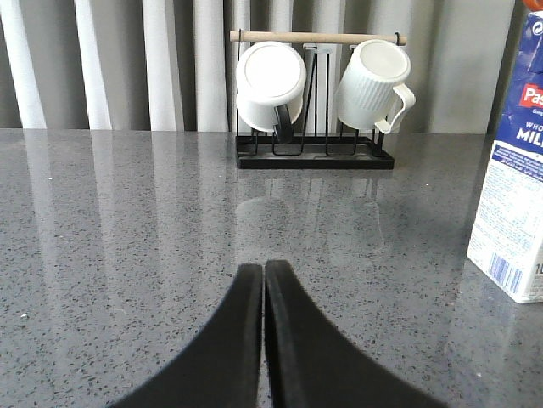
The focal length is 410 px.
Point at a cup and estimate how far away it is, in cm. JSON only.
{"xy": [377, 70], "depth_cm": 51.8}
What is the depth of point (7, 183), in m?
0.50
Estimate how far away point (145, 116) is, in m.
0.77
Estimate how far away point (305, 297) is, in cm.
9.2
